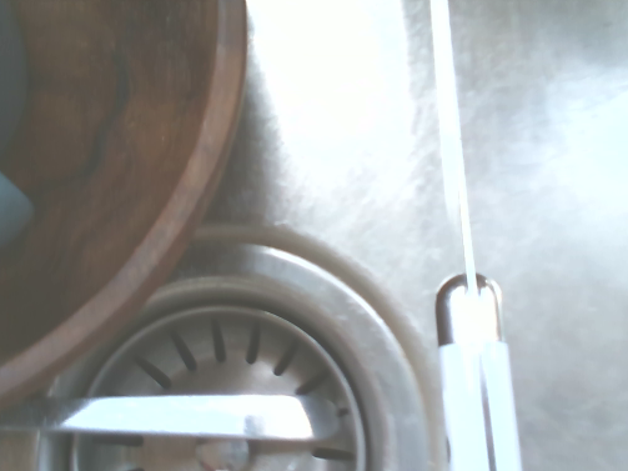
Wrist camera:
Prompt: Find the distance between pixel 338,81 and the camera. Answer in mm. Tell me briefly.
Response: The depth is 222 millimeters.

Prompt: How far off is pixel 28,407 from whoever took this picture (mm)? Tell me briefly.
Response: Maybe 192 millimeters.

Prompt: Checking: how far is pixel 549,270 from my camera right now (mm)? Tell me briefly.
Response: Depth: 206 millimeters.

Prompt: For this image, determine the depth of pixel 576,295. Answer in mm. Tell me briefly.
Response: Around 205 millimeters.

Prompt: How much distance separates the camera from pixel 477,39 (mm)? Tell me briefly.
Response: Approximately 221 millimeters.

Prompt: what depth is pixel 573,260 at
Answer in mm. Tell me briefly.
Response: 206 millimeters or so.

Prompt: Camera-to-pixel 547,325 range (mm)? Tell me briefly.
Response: Roughly 203 millimeters from the viewpoint.

